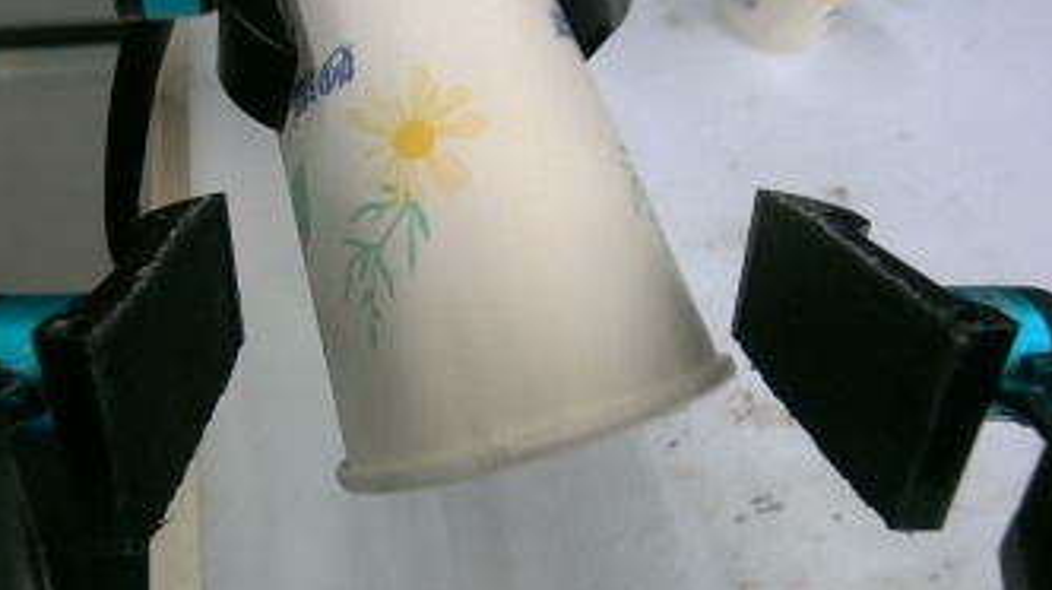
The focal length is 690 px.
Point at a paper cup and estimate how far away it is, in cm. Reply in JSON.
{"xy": [514, 337], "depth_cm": 9.4}
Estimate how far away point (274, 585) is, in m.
0.19
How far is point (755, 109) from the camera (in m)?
0.31
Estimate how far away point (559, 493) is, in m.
0.20
